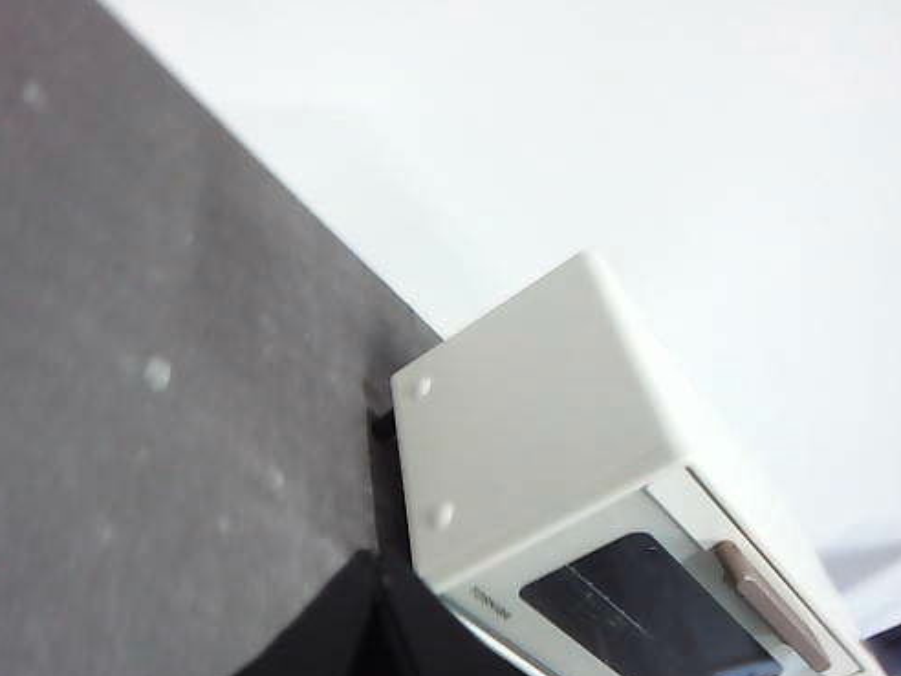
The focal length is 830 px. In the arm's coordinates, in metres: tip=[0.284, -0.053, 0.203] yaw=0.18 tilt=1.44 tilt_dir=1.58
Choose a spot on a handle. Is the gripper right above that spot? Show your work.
Handle: at (746, 579)
Spot straight below the gripper: below the picture
Gap right in the picture: about 0.309 m
Gap up in the picture: about 0.245 m
Picture right, in the arm's axes = (cos(yaw), sin(yaw)) = (cos(0.18), sin(0.18)) = (0.984, 0.179)
Picture up, in the arm's axes = (-sin(yaw), cos(yaw)) = (-0.179, 0.984)
Move = gap right * picture right + gap up * picture up = 0.309 * (0.984, 0.179) + 0.245 * (-0.179, 0.984) = (0.260, 0.296) m
Goal = tip + move = (0.284, -0.053) + (0.260, 0.296) = (0.544, 0.243) m
Length of the move = sqrt(0.260^2 + 0.296^2) = 0.394 m
Lined up (within 0.02 m)? 0.394 >= 0.02, so no
